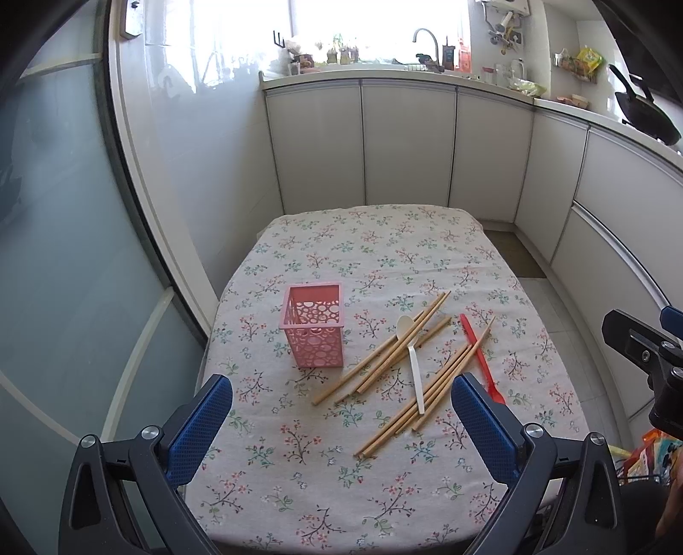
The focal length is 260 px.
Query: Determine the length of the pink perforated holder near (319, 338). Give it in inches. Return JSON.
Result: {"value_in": 4.7}
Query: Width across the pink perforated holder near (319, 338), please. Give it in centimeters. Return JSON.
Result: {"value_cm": 7.6}
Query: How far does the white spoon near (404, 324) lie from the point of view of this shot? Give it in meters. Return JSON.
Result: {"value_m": 0.408}
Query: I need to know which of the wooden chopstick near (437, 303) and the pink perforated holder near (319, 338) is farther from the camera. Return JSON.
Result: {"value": "wooden chopstick"}
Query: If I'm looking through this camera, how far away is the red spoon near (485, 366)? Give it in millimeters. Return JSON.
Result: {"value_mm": 347}
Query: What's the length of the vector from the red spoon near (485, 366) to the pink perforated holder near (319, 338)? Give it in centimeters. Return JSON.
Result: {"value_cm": 25.1}
